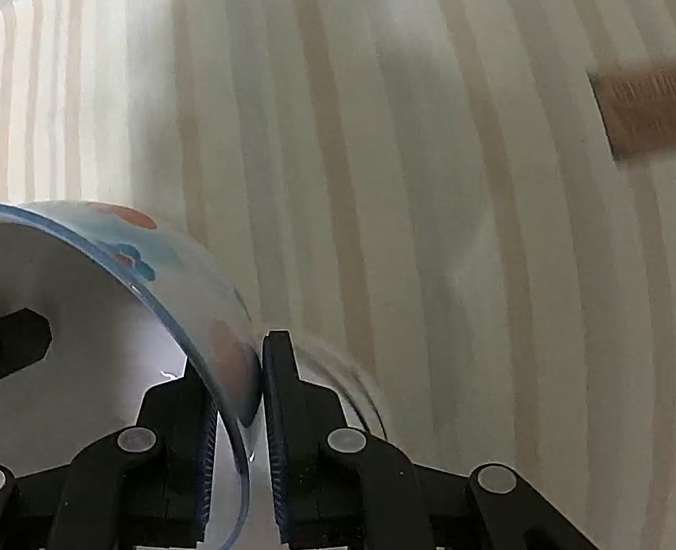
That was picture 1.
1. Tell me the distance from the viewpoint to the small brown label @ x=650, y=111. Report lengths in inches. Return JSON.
{"value_in": 8.3}
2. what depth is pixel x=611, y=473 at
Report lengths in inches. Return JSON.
{"value_in": 8.4}
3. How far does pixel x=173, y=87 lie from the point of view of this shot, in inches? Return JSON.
{"value_in": 10.8}
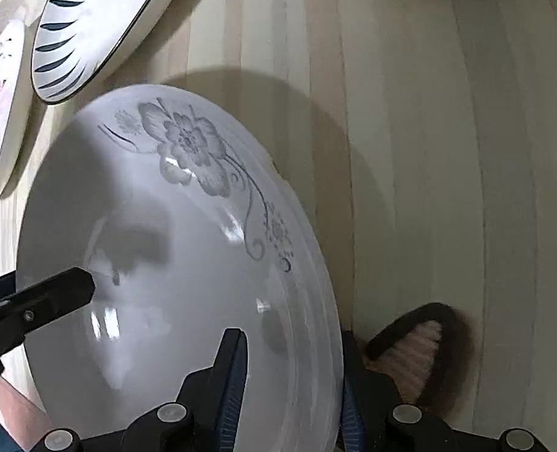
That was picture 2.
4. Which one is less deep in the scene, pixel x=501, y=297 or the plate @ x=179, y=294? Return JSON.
{"value": "pixel x=501, y=297"}
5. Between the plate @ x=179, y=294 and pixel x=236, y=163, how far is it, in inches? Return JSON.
{"value_in": 2.8}
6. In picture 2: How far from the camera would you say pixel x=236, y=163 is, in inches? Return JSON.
{"value_in": 4.6}
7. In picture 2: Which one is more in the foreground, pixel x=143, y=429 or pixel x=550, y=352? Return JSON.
{"value": "pixel x=143, y=429"}
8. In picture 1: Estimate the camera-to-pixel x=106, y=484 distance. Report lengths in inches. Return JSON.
{"value_in": 2.6}
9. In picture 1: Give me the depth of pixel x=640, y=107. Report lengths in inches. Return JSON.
{"value_in": 8.4}
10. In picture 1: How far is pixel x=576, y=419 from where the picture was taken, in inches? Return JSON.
{"value_in": 8.7}
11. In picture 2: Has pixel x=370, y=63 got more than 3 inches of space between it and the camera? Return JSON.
{"value": true}
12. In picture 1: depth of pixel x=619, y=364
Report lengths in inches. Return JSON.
{"value_in": 8.5}
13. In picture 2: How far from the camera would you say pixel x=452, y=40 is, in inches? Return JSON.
{"value_in": 4.4}
